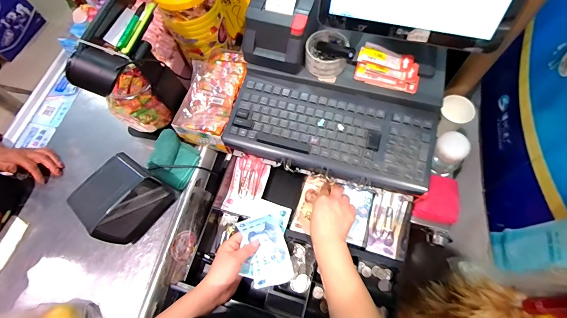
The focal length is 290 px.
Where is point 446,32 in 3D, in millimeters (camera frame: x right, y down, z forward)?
(263, -205, 468)

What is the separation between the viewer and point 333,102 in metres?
0.571

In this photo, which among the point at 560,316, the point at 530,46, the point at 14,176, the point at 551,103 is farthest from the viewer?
the point at 14,176

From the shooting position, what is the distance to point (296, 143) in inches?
21.69

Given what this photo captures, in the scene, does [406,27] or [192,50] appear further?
[192,50]

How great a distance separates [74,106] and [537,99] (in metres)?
1.051

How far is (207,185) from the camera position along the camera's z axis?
702 millimetres

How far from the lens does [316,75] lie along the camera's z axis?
577 mm

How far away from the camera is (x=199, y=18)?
63.3 centimetres

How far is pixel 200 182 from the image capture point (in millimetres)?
670

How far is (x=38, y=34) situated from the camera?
191.2 centimetres

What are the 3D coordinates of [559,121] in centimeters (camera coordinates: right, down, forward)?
(45.0, -6.1, 47.2)

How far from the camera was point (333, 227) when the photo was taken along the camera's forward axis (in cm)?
49.5

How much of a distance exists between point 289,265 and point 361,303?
0.450 ft

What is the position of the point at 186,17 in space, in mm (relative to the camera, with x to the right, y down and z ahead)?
(-224, -326, 665)

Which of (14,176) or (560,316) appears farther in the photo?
(14,176)

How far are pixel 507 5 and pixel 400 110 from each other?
0.213 meters

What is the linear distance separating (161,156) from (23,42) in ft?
6.533

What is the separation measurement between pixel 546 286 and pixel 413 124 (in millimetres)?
325

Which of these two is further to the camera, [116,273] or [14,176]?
[14,176]

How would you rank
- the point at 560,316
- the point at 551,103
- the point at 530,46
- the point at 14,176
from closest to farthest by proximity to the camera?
the point at 560,316 → the point at 551,103 → the point at 530,46 → the point at 14,176

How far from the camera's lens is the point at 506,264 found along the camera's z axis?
1.752 feet

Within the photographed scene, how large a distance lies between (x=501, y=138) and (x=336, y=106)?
1.169 ft
